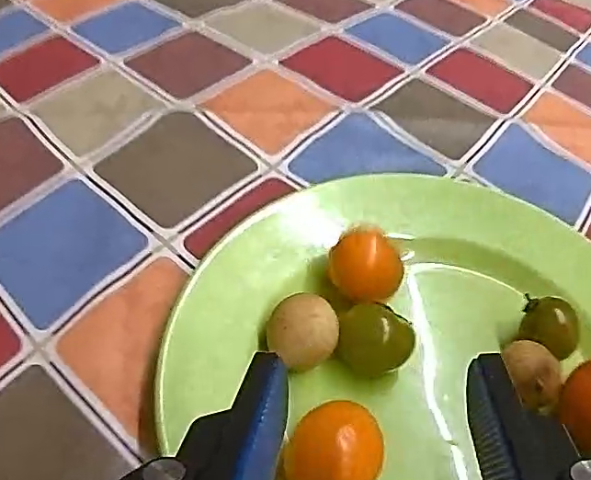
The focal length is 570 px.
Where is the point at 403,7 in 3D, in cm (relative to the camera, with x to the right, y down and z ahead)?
(9.0, -20.4, 46.0)

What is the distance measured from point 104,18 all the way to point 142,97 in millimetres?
123

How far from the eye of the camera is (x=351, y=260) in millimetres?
220

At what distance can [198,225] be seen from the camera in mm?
267

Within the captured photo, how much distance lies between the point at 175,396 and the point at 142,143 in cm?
16.4

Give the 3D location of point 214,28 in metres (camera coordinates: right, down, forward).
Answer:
(-0.064, -0.156, 0.399)

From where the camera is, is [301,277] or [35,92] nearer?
[301,277]

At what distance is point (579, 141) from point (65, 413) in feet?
1.141

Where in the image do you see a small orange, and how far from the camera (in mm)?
[334,451], 168 mm

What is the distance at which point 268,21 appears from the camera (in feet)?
1.359

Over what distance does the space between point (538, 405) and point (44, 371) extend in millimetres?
193

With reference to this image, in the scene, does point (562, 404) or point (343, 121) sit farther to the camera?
point (343, 121)

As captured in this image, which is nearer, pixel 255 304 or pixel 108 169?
pixel 255 304

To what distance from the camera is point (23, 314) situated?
0.738 ft

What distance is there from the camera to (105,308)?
0.232 m

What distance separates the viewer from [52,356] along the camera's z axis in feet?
0.702

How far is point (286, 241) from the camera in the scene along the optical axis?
0.243m

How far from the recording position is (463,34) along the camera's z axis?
439 millimetres
